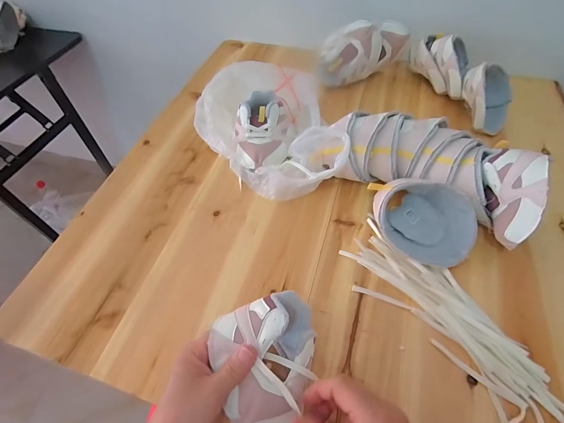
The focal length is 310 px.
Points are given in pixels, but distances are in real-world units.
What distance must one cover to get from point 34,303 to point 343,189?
47.1cm

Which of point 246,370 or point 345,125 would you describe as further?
point 345,125

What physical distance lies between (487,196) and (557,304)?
0.509ft

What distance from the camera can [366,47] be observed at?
0.621 metres

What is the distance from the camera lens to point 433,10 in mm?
1172

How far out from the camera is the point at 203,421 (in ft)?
0.884

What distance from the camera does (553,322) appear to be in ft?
1.301

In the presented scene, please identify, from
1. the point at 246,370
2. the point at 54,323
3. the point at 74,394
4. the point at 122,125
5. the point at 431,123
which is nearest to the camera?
the point at 246,370

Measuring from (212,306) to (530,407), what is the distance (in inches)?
14.00

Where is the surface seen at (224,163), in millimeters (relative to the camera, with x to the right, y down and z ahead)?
(-103, -85, 545)

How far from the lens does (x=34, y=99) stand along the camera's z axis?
97.1cm

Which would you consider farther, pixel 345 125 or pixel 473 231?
pixel 345 125

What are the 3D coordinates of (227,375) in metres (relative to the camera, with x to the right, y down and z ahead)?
(-0.049, 0.147, 0.284)

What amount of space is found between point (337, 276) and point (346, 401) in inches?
6.96

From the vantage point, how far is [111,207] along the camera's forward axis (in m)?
0.499

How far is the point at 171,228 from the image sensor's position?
47.2 cm

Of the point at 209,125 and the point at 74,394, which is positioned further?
the point at 74,394

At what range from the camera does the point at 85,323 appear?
1.290ft

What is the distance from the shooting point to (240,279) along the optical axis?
42.2 centimetres

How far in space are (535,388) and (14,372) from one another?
1.466m

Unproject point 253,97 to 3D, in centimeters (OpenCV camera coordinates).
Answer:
(-4.9, -19.5, 52.8)

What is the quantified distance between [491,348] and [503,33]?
1279mm

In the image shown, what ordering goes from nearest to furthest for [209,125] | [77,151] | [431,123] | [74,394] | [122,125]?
[431,123], [209,125], [74,394], [77,151], [122,125]
